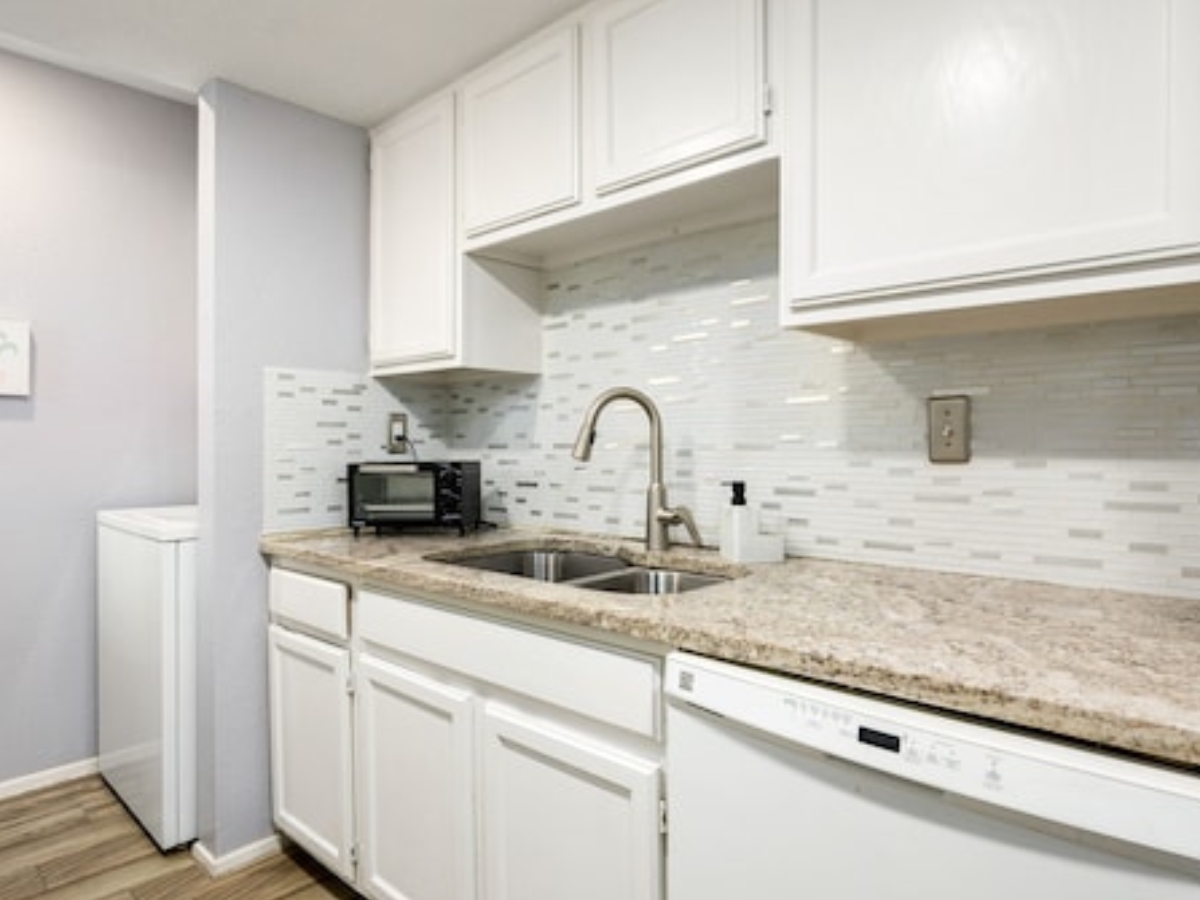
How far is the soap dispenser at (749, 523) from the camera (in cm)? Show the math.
Edges: (744, 480), (744, 564)
Actual size ≈ 17.7 cm
Size in the image = 564 - 480 = 84 px
Focal length ≈ 740 px
Depth = focal length · actual size / size in the image = 740 · 17.7 / 84 = 155.9 cm
